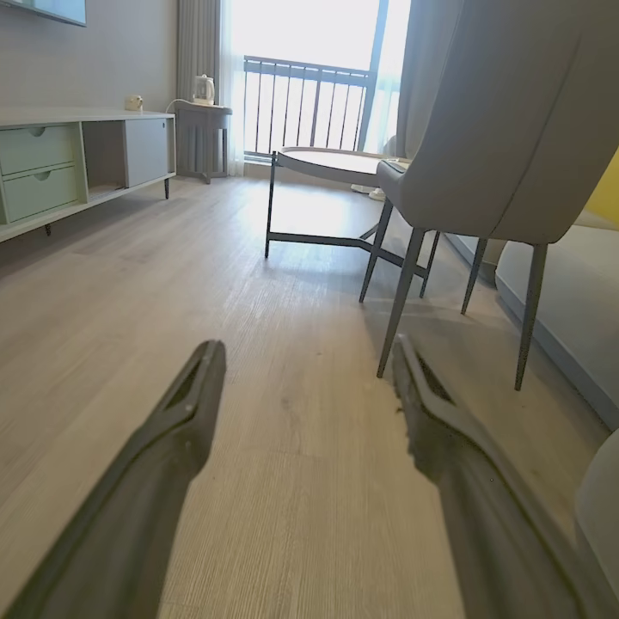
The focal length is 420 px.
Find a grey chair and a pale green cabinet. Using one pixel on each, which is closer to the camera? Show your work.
Grey chair: at (511, 129), depth ~ 84.5 cm
Pale green cabinet: at (4, 171), depth ~ 136.6 cm
Compare the depths: 84.5 < 136.6
Closer to the camera: grey chair
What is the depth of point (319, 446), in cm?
89.3
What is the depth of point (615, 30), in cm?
73.9
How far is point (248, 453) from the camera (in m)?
0.856
